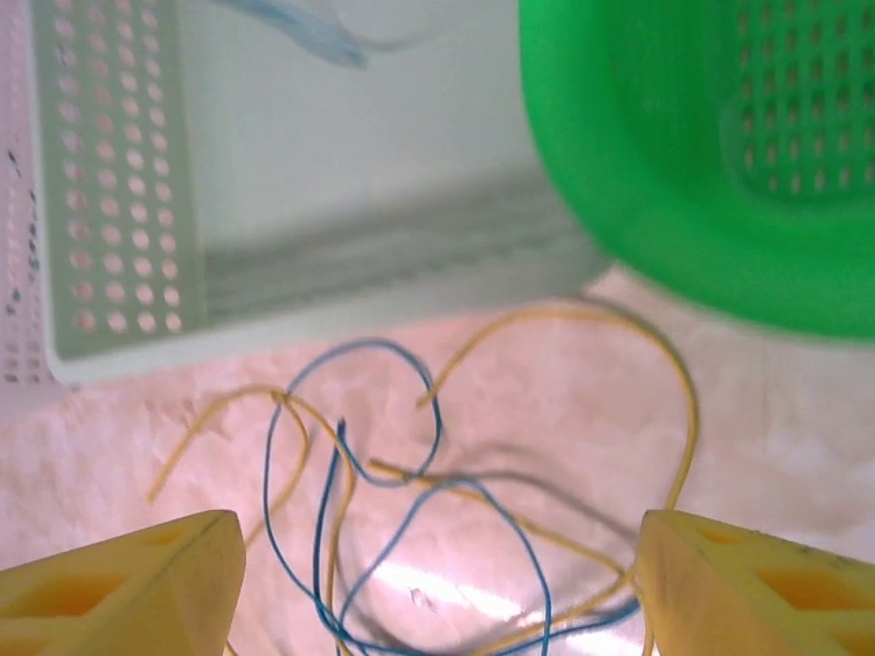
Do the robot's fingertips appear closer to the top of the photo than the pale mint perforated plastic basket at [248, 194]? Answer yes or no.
No.
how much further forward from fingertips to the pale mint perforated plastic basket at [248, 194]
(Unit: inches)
Still 9.0 in.
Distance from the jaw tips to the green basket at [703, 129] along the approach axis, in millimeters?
About 121 mm.
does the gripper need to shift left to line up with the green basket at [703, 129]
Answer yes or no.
no
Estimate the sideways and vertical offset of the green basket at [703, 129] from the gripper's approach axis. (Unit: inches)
It's 3.5 in to the right and 2.2 in up.
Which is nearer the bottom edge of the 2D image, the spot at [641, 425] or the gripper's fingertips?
The gripper's fingertips are closer to the bottom edge than the spot at [641, 425].
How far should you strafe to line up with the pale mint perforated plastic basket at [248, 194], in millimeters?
Just about 104 mm to the left.
